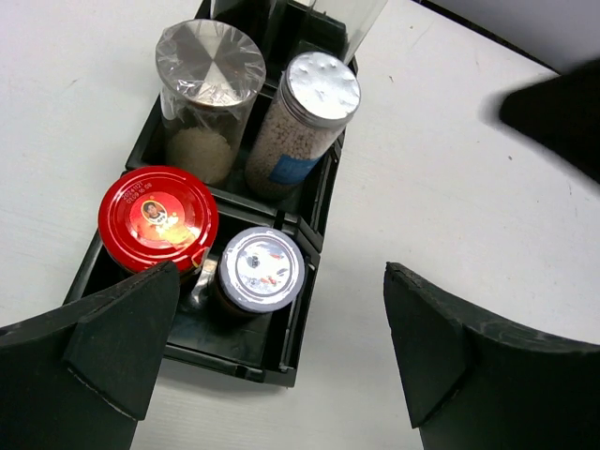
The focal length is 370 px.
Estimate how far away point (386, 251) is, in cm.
41.0
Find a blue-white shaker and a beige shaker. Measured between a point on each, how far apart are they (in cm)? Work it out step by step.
Blue-white shaker: pixel (313, 104), depth ~ 24.2 cm
Beige shaker: pixel (208, 67), depth ~ 22.7 cm
Offset across the image ~ 6.8 cm
Depth offset = 24.2 - 22.7 = 1.5 cm
Distance = sqrt(offset across the image**2 + depth offset**2) = sqrt(6.8**2 + 1.5**2) = 7.0 cm
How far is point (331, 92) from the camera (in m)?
0.25
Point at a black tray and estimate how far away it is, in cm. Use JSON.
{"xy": [236, 345], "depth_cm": 32.8}
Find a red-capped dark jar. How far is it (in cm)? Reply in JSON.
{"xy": [157, 217], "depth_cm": 20.7}
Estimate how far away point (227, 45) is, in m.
0.24
